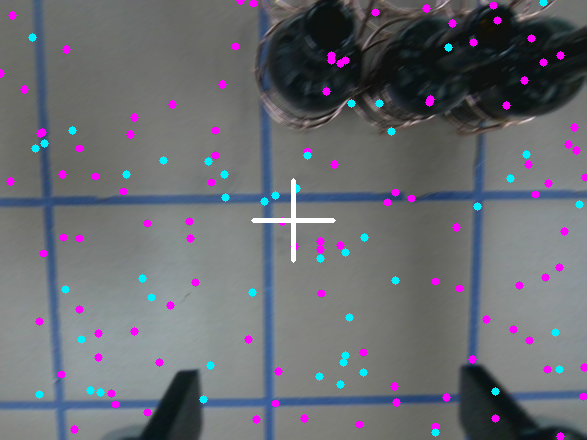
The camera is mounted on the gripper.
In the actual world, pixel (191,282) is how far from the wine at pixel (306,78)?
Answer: Around 11.3 inches, point to point.
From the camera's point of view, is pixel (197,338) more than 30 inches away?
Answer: nope
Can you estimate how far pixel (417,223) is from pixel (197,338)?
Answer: 11.1 inches or so.
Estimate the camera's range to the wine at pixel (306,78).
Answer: Its depth is about 11.3 inches.
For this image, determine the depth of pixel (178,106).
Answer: The depth is 18.2 inches.
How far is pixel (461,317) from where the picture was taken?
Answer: I'd say 19.3 inches.
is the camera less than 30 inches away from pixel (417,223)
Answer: yep
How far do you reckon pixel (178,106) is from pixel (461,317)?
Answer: Best guess: 15.7 inches.
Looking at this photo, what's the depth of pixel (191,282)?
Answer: Close to 19.0 inches.
